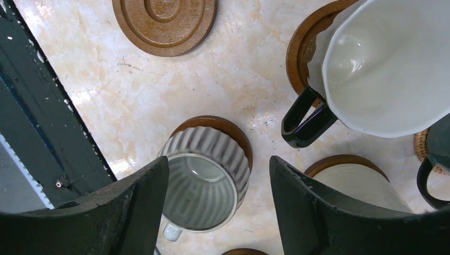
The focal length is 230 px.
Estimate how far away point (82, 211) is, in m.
0.063
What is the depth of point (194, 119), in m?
0.271
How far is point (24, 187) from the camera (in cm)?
34.0
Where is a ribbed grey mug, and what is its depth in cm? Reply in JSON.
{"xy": [204, 153], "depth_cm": 20.0}
